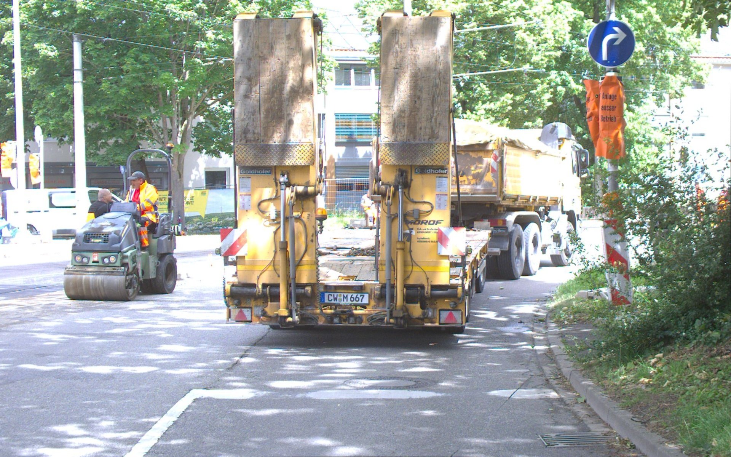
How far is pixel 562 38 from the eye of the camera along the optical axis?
184ft

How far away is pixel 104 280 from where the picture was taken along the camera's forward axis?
19561mm

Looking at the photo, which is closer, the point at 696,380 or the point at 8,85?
the point at 696,380

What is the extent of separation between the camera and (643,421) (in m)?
8.59

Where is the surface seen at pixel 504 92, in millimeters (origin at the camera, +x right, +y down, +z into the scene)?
(5993, -5536, 55411)

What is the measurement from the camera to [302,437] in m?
8.79

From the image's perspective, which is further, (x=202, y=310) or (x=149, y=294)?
(x=149, y=294)

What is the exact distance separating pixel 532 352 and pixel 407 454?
5681 millimetres

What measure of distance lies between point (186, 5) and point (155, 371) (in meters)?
32.3

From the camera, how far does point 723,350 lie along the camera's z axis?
10.1m

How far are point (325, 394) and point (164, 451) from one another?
2673 mm

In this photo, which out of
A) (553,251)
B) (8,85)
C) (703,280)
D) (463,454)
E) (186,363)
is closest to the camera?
(463,454)

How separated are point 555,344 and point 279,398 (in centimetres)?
493

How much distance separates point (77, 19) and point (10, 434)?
39.8 m

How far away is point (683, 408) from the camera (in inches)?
344

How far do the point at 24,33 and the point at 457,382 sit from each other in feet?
121

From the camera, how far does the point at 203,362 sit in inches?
504

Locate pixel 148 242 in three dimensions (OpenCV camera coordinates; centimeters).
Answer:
(-334, 28, 2034)

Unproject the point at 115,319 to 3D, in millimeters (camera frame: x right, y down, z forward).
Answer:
(-3234, 1236, 17025)

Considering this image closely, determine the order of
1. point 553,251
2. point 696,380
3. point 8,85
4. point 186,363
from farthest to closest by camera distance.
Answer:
point 8,85
point 553,251
point 186,363
point 696,380

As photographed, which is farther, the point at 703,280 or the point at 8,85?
the point at 8,85

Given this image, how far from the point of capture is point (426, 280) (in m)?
13.1

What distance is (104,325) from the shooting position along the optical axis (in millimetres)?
16255
